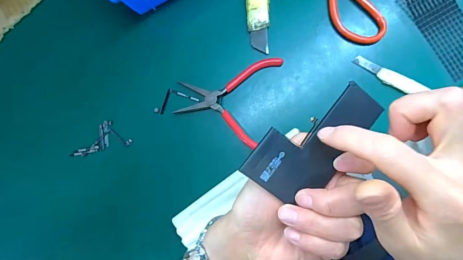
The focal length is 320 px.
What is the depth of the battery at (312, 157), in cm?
22.1
